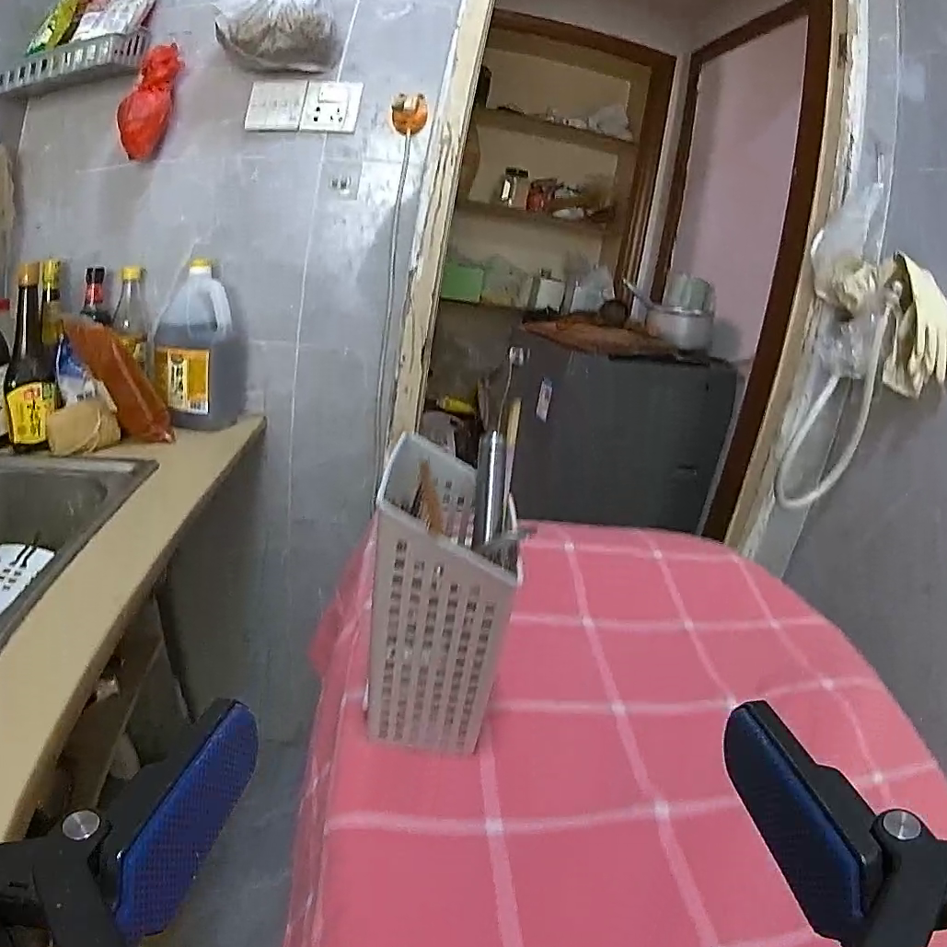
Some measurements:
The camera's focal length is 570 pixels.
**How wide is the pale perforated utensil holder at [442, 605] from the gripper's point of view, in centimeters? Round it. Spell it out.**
Seven centimetres

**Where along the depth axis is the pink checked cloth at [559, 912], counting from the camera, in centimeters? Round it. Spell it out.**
Twenty-four centimetres

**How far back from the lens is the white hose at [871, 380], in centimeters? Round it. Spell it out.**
Seventy-eight centimetres

